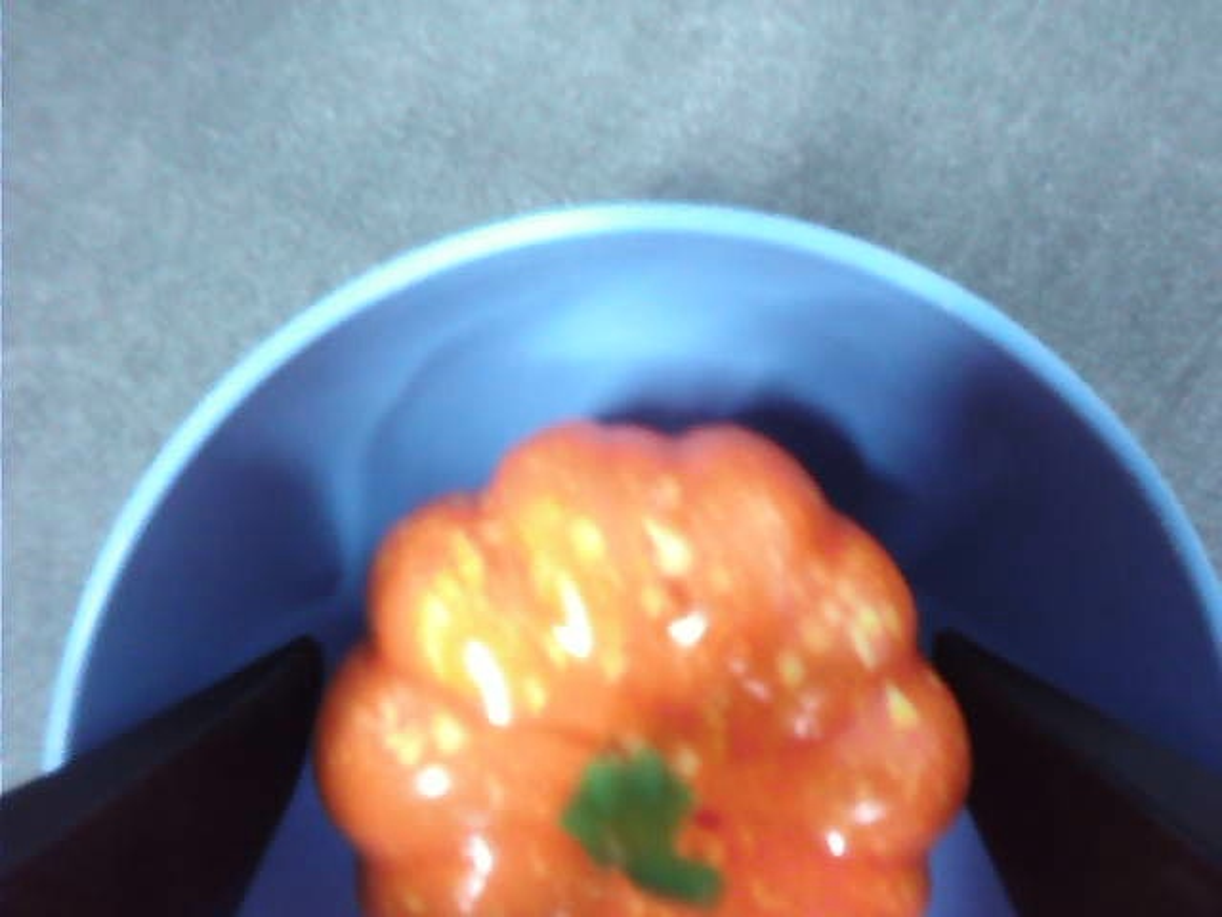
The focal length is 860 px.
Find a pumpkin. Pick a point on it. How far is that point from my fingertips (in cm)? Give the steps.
Where the fingertips would meet: pixel (633, 663), depth ≈ 12.3 cm
Pumpkin: pixel (640, 669), depth ≈ 9.4 cm
Forward = object depth − fingertip depth = 9.4 − 12.3 = -2.9 cm
Right of the fingertips ≈ 0.1 cm
Down from the fingertips ≈ -0.6 cm
Distance = √(forward² + right² + down²) = √((-2.9)² + 0.1² + (-0.6)²) = 3.0 cm
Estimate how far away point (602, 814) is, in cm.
9.2
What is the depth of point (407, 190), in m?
0.157
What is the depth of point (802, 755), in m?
0.095
